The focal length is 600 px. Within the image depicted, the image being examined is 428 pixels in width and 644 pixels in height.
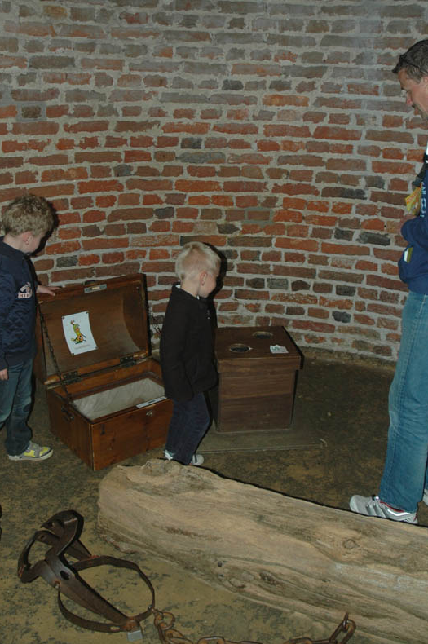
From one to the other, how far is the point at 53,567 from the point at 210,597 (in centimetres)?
75

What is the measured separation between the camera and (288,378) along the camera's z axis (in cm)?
403

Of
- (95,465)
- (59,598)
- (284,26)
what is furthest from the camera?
(284,26)

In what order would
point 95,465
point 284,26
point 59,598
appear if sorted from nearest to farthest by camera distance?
point 59,598 → point 95,465 → point 284,26

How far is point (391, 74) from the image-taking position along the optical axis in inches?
168

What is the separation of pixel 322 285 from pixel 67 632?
325cm

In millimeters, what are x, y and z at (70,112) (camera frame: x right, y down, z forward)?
(-1024, -1500, 4245)

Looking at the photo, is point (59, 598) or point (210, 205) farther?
point (210, 205)

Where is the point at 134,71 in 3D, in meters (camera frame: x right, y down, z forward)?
(-0.58, -1.83, 4.33)

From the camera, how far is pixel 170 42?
14.2ft

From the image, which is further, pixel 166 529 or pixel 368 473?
pixel 368 473

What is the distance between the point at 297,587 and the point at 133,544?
2.79 ft

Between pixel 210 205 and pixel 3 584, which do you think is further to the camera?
pixel 210 205

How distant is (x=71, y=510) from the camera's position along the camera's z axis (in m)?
3.18

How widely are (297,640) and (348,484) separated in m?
1.22

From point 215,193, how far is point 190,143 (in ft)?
1.42

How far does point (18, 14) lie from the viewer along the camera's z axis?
385 cm

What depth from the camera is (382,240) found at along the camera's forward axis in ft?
15.4

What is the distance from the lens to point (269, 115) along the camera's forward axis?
4.56 metres

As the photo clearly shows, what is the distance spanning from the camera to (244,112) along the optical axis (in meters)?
4.55

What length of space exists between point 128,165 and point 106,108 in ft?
1.47

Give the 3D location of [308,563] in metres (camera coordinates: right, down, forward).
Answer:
(0.40, 1.01, 2.56)

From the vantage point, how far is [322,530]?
259 cm
